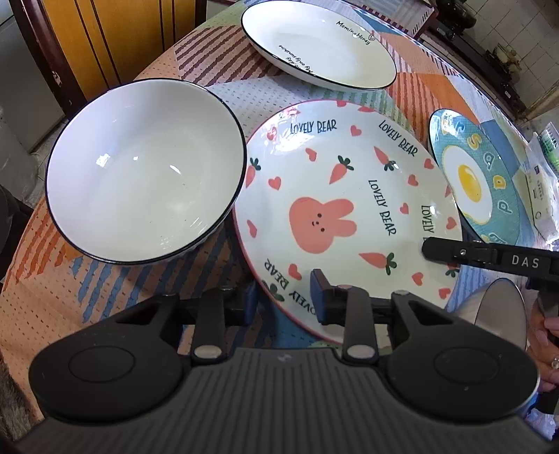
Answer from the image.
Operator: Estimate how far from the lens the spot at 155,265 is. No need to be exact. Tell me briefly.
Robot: 15 cm, roughly.
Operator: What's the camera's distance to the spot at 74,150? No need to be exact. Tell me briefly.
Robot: Close to 12 cm.
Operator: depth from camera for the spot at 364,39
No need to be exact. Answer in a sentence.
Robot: The camera is 30 cm from the spot at 364,39.
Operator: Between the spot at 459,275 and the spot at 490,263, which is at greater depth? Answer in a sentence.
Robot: My answer is the spot at 459,275.
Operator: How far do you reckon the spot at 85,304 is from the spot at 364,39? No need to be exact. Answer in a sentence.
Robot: That's roughly 43 cm.
